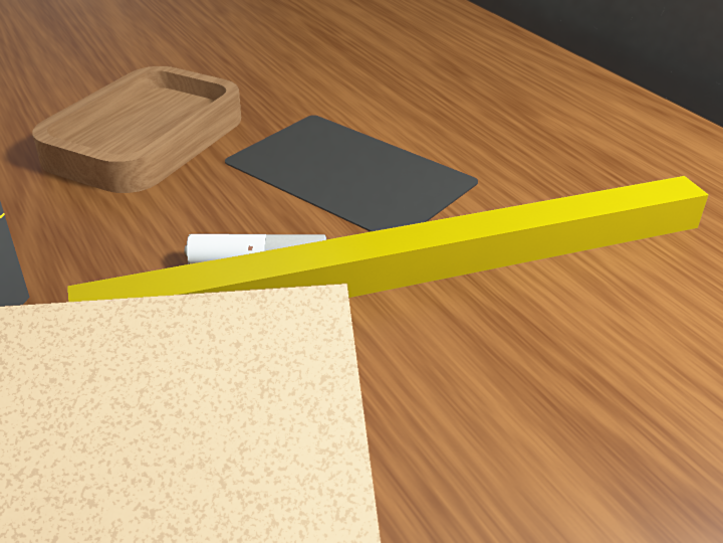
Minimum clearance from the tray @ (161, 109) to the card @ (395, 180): 12 millimeters
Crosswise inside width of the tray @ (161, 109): 43 millimeters
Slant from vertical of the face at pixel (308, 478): 74°
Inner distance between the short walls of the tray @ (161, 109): 69 millimeters
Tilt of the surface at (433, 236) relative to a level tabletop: 0°
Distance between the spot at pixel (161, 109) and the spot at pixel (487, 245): 162 millimeters
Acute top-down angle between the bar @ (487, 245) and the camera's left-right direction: 19°
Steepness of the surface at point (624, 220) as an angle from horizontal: 90°
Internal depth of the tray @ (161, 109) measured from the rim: 8 millimeters
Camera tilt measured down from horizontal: 37°
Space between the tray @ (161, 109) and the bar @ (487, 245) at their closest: 69 millimeters
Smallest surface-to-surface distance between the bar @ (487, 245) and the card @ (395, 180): 10 millimeters
